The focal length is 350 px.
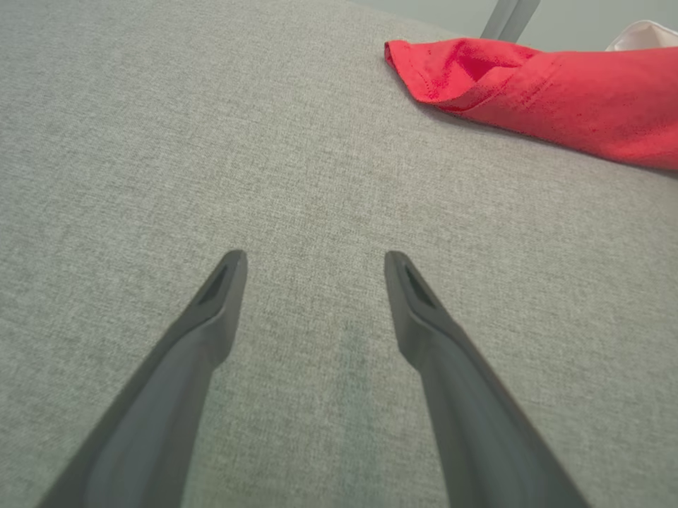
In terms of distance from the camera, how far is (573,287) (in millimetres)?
166

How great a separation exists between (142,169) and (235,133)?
0.049 meters

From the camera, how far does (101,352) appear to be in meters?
0.107

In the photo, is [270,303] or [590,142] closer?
[270,303]

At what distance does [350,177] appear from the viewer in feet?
0.563

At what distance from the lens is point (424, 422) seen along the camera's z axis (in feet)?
0.406

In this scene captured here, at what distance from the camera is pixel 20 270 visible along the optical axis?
0.112 meters

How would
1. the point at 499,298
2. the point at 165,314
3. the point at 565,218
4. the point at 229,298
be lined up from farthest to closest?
1. the point at 565,218
2. the point at 499,298
3. the point at 165,314
4. the point at 229,298

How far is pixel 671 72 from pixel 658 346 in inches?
6.57

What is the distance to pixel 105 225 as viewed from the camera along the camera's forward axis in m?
0.128

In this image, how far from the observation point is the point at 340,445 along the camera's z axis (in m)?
0.114

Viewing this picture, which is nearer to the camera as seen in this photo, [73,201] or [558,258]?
[73,201]

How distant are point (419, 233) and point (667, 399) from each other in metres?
0.122

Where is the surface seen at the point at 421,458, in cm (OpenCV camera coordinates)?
(2.7, 6.8, 11.8)

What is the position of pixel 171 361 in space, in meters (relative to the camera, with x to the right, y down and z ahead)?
(-0.033, 0.022, 0.066)

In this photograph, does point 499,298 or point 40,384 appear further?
point 499,298

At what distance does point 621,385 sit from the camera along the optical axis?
0.147m

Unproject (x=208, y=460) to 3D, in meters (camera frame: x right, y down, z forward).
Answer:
(-0.040, 0.064, 0.102)

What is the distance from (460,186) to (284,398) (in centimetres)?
13.7

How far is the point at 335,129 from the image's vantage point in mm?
189

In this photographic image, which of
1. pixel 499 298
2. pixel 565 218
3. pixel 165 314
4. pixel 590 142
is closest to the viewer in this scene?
pixel 165 314

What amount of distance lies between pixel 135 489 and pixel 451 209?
163 millimetres

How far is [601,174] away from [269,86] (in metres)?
0.211
